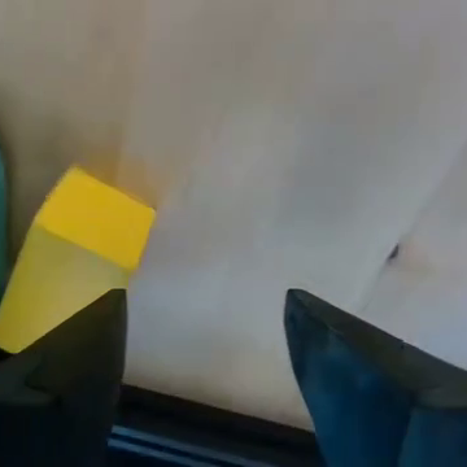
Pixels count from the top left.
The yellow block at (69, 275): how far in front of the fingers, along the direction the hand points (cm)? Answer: 0.8 cm
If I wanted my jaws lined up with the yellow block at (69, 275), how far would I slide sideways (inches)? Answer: 1.5 in to the left
